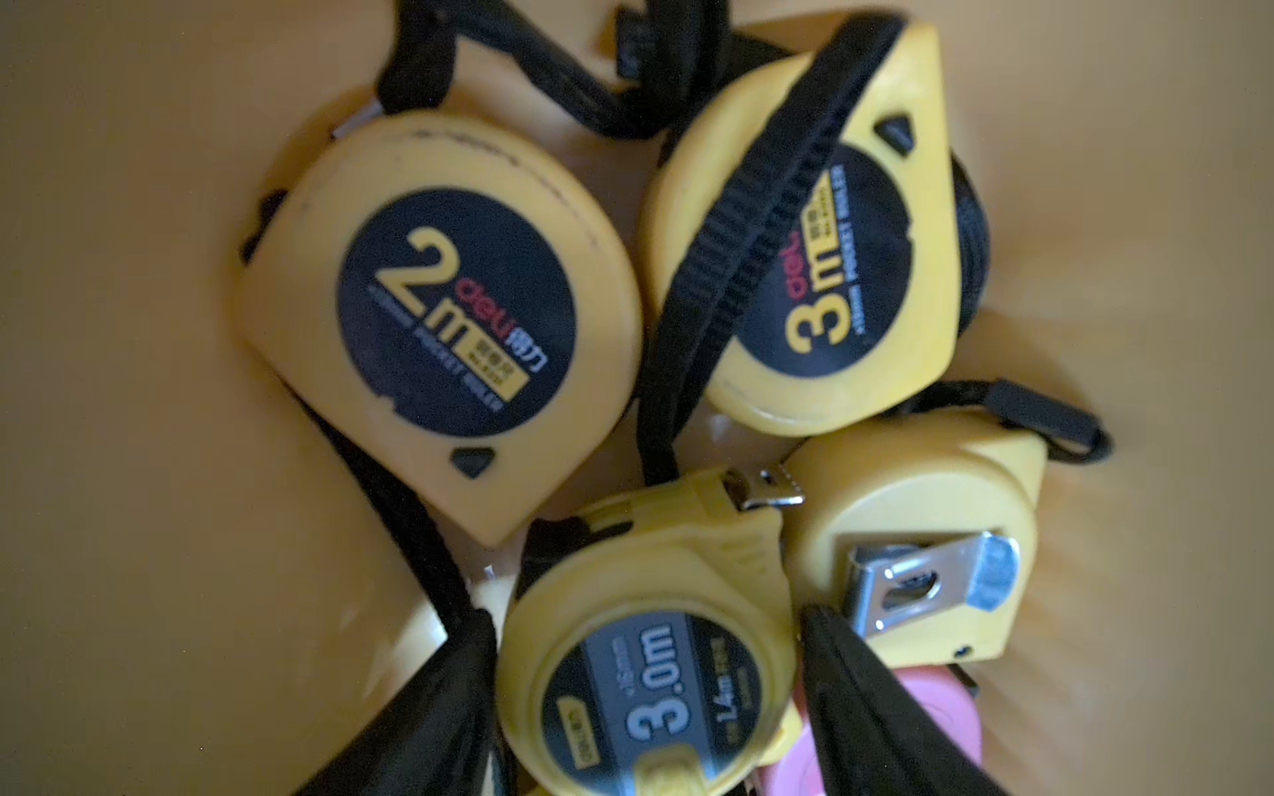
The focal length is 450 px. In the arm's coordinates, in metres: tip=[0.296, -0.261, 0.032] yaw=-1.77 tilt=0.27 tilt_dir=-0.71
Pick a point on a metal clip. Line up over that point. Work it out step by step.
Metal clip: pixel (951, 568)
Going straight down, the gripper lands at: (644, 637)
Error right in the image ≈ 0.062 m
Error up in the image ≈ 0.016 m
Image right, in the arm's axes = (cos(yaw), sin(yaw)) = (cos(-1.77), sin(-1.77)) = (-0.198, -0.980)
Image up, in the arm's axes = (-sin(yaw), cos(yaw)) = (0.980, -0.198)
Move = error right * image right + error up * image up = 0.062 * (-0.198, -0.980) + 0.016 * (0.980, -0.198) = (0.003, -0.064) m
New position = tip + move = (0.296, -0.261) + (0.003, -0.064) = (0.299, -0.325) m
Distance to move = sqrt(0.003^2 + (-0.064)^2) = 0.064 m
Lined up before the move (within 0.02 m)? 0.064 >= 0.02, so no
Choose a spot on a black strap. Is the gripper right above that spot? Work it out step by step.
Black strap: pixel (745, 227)
Going straight down, the gripper lands at: (644, 637)
Error right in the image ≈ 0.014 m
Error up in the image ≈ 0.077 m
Image right, in the arm's axes = (cos(yaw), sin(yaw)) = (cos(-1.77), sin(-1.77)) = (-0.198, -0.980)
Image up, in the arm's axes = (-sin(yaw), cos(yaw)) = (0.980, -0.198)
Move = error right * image right + error up * image up = 0.014 * (-0.198, -0.980) + 0.077 * (0.980, -0.198) = (0.073, -0.029) m
New position = tip + move = (0.296, -0.261) + (0.073, -0.029) = (0.369, -0.290) m
Distance to move = sqrt(0.073^2 + (-0.029)^2) = 0.079 m
Lined up (within 0.02 m)? 0.079 >= 0.02, so no
